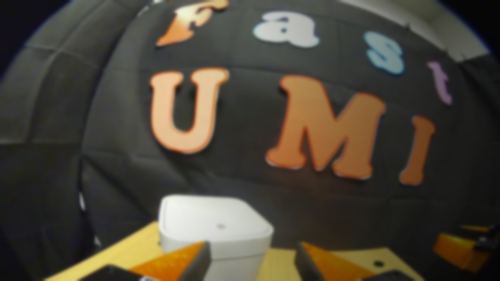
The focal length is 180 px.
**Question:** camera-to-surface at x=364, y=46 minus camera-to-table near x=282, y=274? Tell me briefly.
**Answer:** 7.0 cm farther.

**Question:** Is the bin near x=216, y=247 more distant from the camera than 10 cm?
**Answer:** Yes.

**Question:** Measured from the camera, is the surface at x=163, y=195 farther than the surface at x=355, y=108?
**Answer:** Yes.

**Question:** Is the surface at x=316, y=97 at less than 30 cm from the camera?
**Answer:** No.

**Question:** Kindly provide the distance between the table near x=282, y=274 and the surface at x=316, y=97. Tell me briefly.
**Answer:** About 71.1 cm, straight-line.

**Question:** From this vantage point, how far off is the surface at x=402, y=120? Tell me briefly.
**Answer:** Approximately 52.5 cm.

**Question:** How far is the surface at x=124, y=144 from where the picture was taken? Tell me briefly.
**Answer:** Maybe 65.6 cm.

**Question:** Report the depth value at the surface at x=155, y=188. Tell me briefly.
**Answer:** Its depth is about 69.0 cm.

